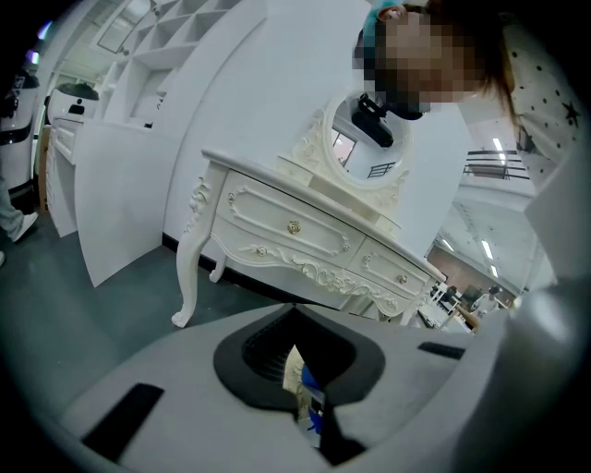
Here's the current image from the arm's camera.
[request] Could you estimate how far the spot at (368, 257) is from the camera?
[reply] 38.9 centimeters
[request] Let me know the depth of the spot at (358, 231).
[reply] 36.2 centimeters
[request] The spot at (288, 147) — depth?
[reply] 65.0 centimeters
[request] Could you work out the distance between the spot at (297, 239) and the spot at (358, 231)?
[reply] 16.8 centimeters
